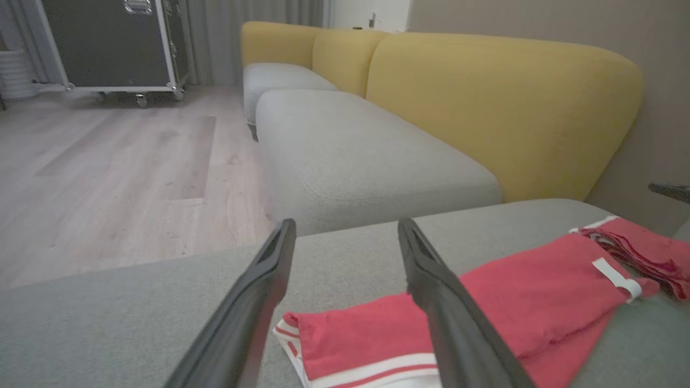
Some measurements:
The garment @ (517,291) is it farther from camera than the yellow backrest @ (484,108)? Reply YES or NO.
NO
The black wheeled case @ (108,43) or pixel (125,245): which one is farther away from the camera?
black wheeled case @ (108,43)
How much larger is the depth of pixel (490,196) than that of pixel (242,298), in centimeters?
62.3
